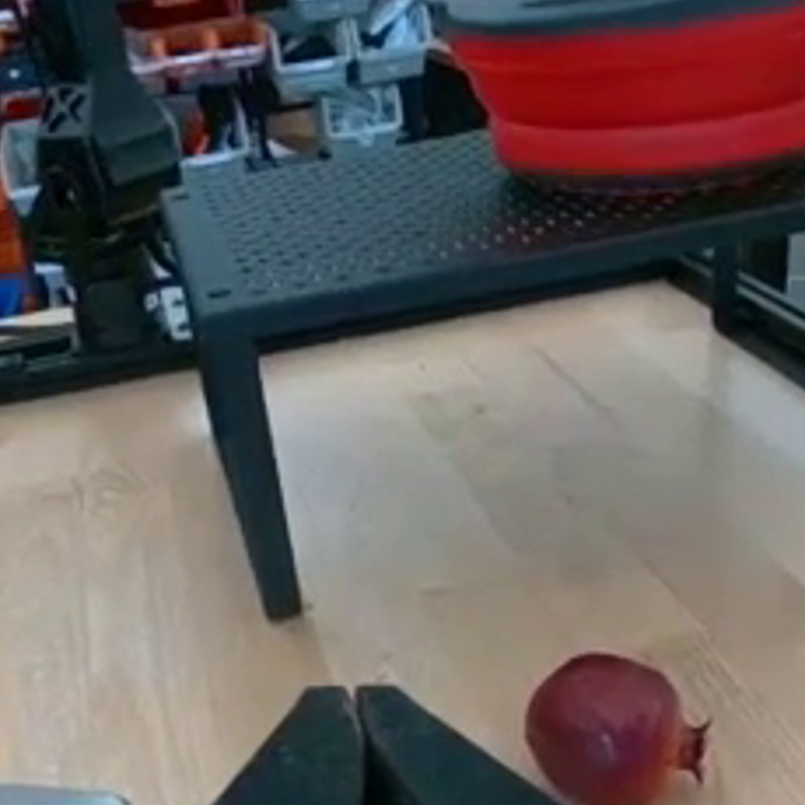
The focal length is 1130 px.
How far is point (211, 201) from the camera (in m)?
0.554
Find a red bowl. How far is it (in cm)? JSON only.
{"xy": [663, 75], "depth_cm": 40.2}
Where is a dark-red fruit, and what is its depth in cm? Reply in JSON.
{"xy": [607, 736], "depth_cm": 33.5}
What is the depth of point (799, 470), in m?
0.516
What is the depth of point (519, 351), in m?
0.693
